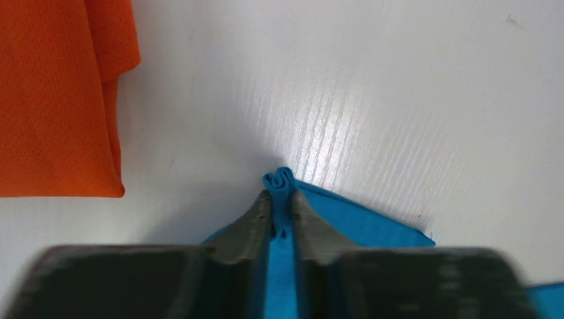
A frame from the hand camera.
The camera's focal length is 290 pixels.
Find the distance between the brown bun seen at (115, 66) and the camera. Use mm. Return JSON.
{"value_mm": null}

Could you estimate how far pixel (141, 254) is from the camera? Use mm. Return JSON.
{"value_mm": 34}

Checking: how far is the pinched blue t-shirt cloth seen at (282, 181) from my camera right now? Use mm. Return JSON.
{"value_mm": 146}

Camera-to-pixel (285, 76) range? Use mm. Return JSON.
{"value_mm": 131}

